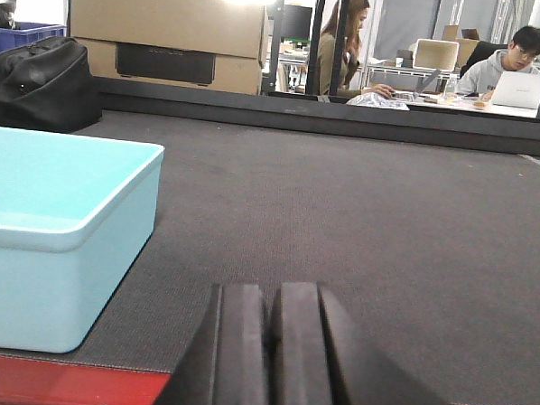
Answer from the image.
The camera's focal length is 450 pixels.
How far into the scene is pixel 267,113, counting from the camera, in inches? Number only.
44.8
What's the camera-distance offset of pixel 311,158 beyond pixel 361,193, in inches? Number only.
6.3
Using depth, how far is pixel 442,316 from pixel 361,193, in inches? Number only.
12.8
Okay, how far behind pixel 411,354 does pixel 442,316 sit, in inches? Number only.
2.2
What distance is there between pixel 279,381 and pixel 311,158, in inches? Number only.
32.4
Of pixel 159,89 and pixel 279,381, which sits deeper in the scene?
pixel 159,89
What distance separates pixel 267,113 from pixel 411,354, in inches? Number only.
33.5
